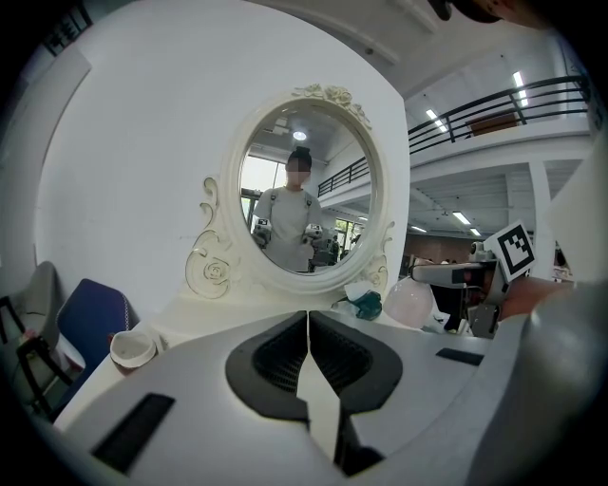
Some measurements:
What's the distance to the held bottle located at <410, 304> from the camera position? 180 millimeters.
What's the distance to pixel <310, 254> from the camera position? 436 millimeters.
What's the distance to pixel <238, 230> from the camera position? 327 millimeters.
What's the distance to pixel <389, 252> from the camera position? 505 millimeters.
